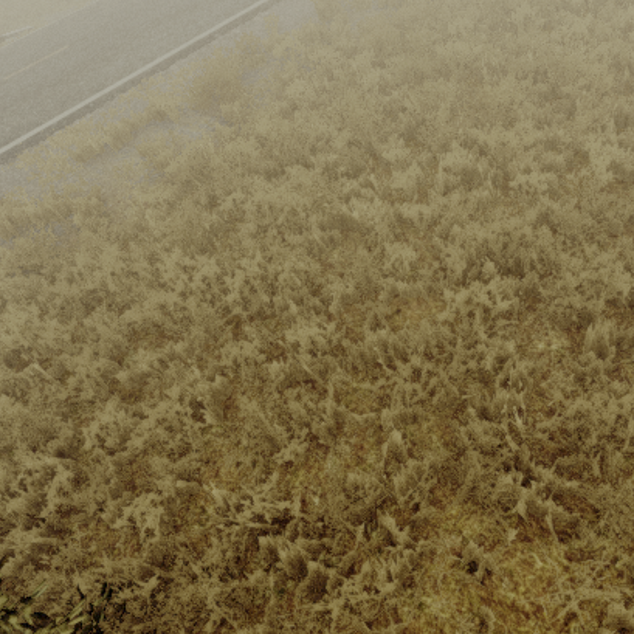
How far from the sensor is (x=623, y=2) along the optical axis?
289 inches

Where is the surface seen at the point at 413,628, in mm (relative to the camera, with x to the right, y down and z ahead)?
(628, 1991, 3517)

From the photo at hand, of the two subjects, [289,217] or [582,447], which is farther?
[289,217]

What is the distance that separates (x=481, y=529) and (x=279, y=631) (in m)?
1.53

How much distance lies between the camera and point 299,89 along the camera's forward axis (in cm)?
760

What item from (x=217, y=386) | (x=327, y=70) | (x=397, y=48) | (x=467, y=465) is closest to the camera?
(x=467, y=465)

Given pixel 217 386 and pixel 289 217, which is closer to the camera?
pixel 217 386

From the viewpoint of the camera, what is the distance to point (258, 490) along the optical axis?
3806 millimetres

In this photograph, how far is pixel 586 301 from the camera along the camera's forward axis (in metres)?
4.39

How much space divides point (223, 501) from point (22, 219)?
18.9ft

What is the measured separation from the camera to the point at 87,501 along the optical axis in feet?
13.7

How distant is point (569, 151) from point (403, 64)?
118 inches

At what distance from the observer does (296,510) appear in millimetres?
3885

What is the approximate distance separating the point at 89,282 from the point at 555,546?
5125mm

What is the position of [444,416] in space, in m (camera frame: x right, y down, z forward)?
(1.07, 0.80, 4.28)

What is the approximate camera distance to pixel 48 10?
15930 millimetres

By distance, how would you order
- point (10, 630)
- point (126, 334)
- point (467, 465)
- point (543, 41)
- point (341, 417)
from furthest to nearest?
point (543, 41) → point (126, 334) → point (341, 417) → point (467, 465) → point (10, 630)

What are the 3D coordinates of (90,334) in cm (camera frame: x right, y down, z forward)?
(-249, 16, 555)

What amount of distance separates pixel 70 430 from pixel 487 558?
3786mm

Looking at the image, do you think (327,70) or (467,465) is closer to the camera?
(467,465)

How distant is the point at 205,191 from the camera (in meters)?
6.81

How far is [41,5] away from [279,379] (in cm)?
1834

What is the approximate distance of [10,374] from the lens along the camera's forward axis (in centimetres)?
543
